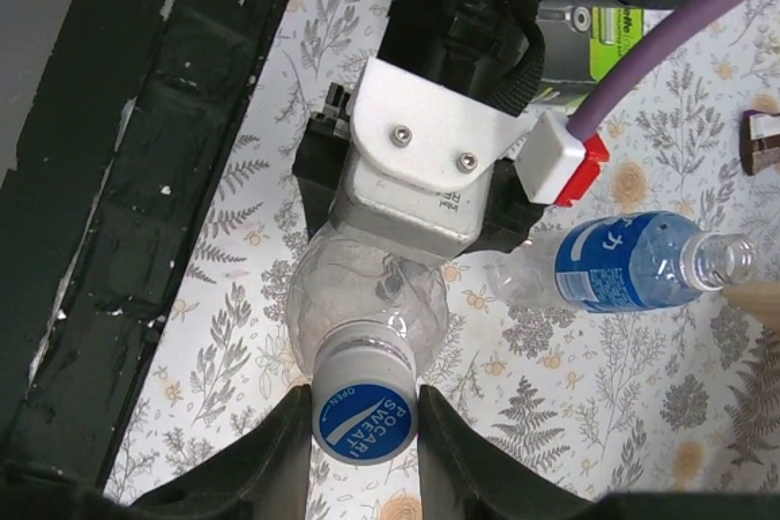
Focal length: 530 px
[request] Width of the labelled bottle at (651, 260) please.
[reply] That'd be about 6 cm.
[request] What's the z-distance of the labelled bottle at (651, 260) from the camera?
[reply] The labelled bottle at (651, 260) sits about 29 cm away.
